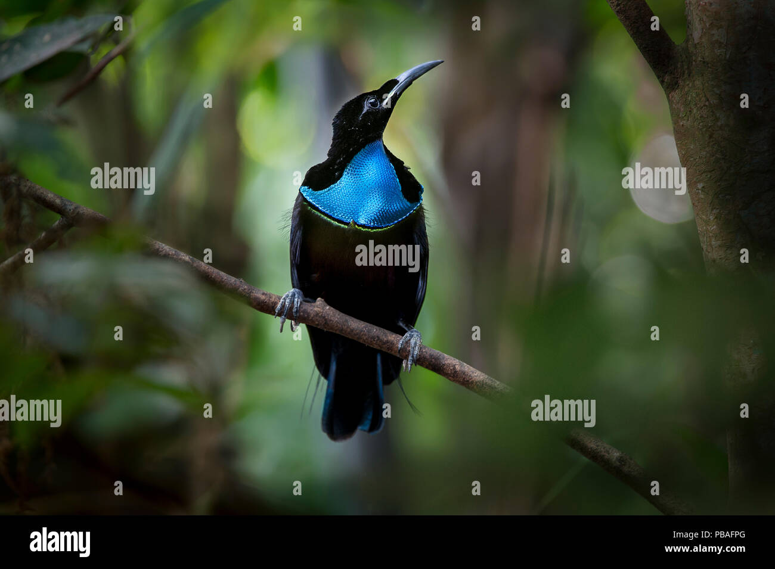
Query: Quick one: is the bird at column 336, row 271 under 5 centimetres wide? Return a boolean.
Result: false
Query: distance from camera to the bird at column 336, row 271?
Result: 70.2 centimetres
